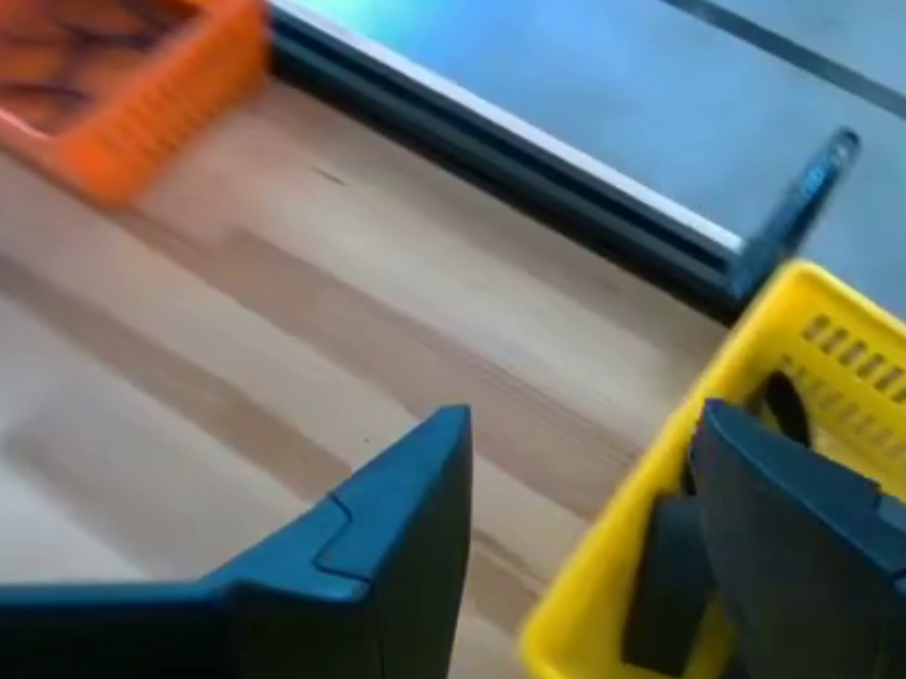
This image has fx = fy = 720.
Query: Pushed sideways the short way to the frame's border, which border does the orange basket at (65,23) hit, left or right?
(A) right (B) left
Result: (B)
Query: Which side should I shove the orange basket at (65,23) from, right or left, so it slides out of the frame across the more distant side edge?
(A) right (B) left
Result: (B)
